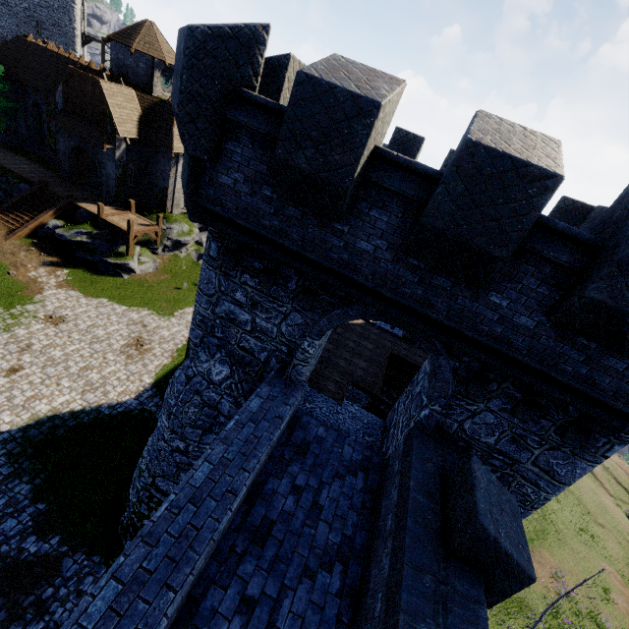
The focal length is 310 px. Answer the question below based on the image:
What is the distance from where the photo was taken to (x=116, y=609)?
3.77 metres

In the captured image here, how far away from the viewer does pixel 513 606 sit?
58.7 ft

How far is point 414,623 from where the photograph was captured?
4.12 metres

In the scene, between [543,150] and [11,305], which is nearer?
[543,150]

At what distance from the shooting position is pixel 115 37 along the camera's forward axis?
25.2m

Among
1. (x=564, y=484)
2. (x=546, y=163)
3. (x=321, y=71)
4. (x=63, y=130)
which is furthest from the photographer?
(x=63, y=130)

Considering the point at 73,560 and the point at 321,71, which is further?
the point at 73,560

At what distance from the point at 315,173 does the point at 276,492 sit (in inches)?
246

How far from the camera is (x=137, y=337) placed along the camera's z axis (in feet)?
70.9

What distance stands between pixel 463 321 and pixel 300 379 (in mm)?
4053

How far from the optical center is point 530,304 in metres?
5.17

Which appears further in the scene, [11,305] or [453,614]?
[11,305]

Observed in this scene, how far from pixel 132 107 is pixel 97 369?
21.8 meters

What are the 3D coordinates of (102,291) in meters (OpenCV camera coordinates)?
(-16.32, -1.78, 24.23)

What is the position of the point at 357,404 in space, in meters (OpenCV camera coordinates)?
(2.43, 5.10, 17.84)

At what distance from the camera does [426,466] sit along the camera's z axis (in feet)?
20.9

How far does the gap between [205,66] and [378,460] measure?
358 inches

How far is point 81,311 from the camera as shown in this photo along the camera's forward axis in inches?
859

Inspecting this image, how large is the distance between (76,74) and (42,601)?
32.4 meters

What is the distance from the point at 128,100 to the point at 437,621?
114 feet

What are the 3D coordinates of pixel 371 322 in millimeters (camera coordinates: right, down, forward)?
(2799, 414, 15578)

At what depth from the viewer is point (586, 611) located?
2117 cm

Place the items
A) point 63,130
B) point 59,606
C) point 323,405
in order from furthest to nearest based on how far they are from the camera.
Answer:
point 63,130 > point 59,606 > point 323,405
